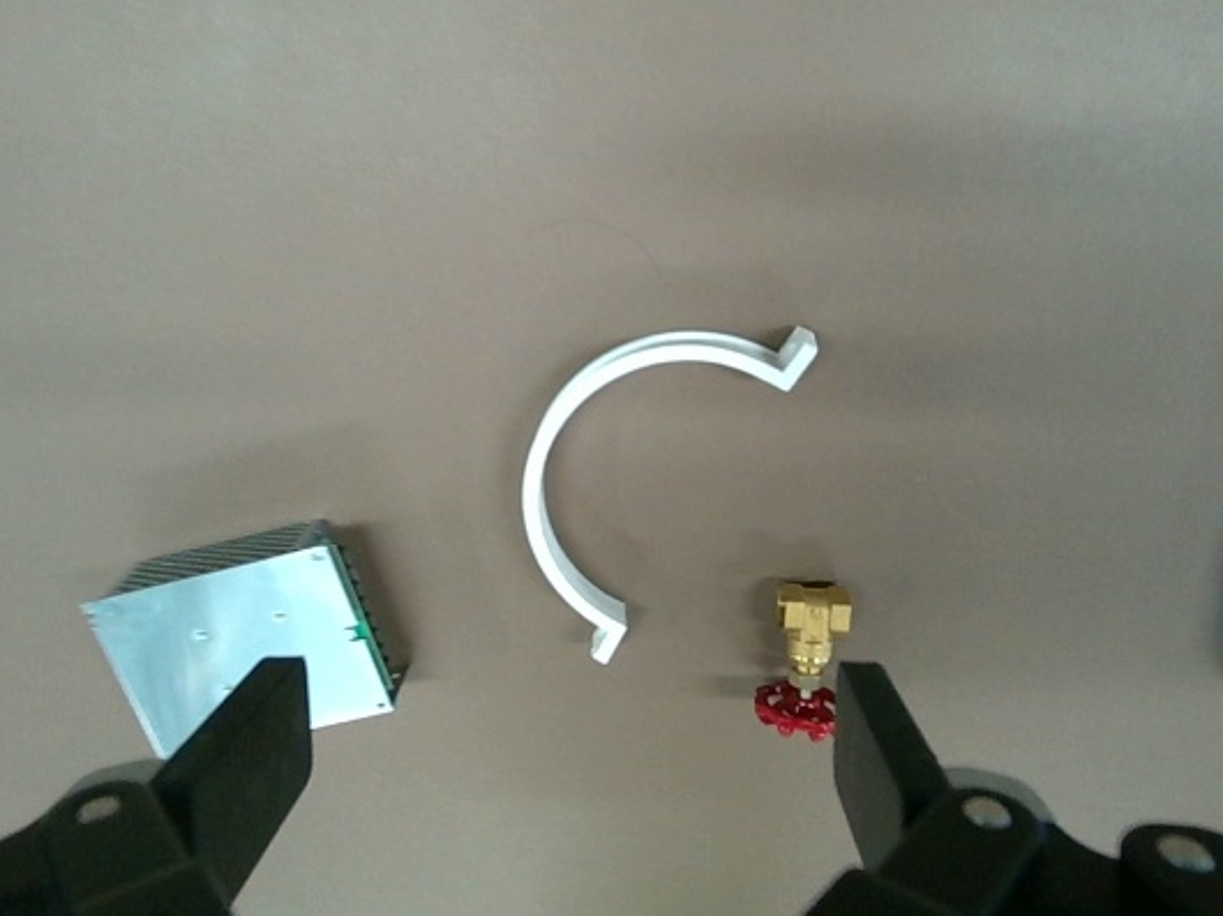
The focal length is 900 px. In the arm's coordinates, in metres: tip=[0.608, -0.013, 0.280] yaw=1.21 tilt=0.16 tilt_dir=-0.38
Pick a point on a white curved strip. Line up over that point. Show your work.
White curved strip: at (746, 356)
Going straight down, the gripper lands at: (606, 367)
Error right in the picture ≈ 0.066 m
Error up in the picture ≈ 0.004 m
Picture right, in the arm's axes = (cos(yaw), sin(yaw)) = (cos(1.21), sin(1.21)) = (0.353, 0.936)
Picture up, in the arm's axes = (-sin(yaw), cos(yaw)) = (-0.936, 0.353)
Move = error right · picture right + error up · picture up = 0.066 · (0.353, 0.936) + 0.004 · (-0.936, 0.353) = (0.020, 0.063) m
Target = tip + move = (0.608, -0.013) + (0.020, 0.063) = (0.628, 0.050) m
Length of the move = √(0.020² + 0.063²) = 0.066 m
Lined up before moving (within 0.02 m)? 0.066 ≥ 0.02, so no
